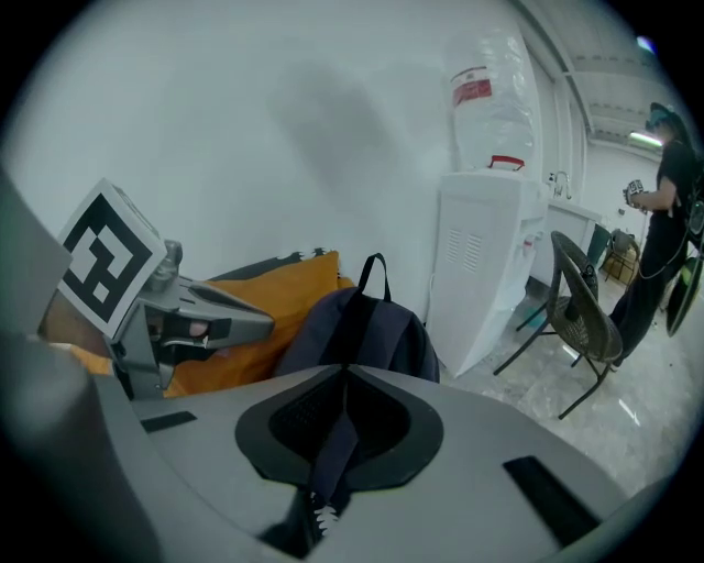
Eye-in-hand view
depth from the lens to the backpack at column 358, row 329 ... 20 cm
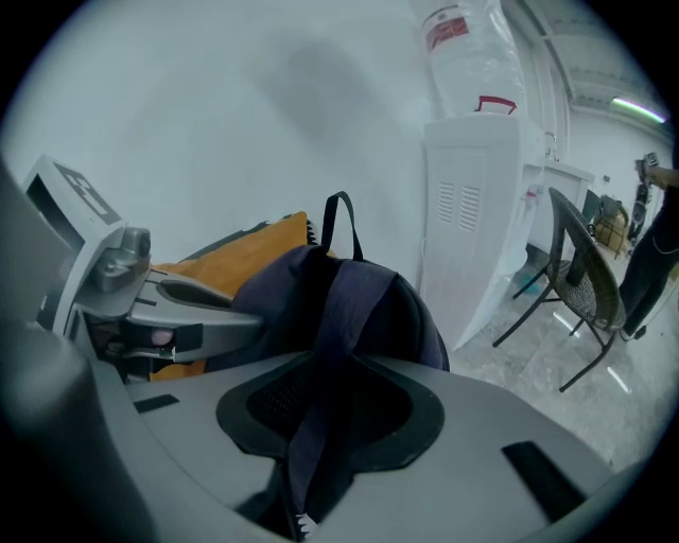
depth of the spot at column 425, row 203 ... 49 cm
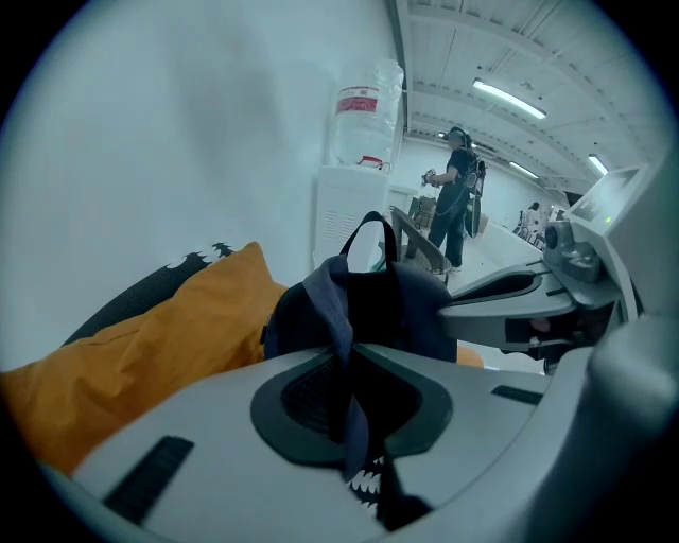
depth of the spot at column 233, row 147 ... 28 cm
